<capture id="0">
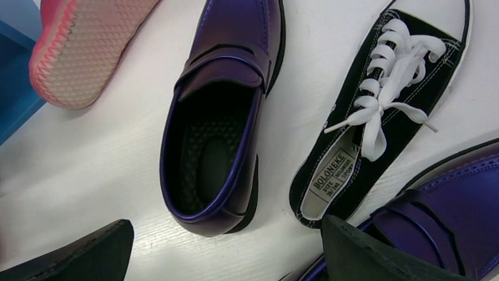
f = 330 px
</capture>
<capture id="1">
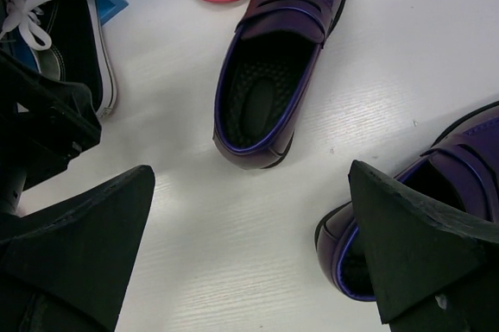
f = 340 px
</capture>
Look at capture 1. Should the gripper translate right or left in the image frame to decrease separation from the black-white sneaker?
Left
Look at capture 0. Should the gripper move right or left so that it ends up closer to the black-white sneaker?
Right
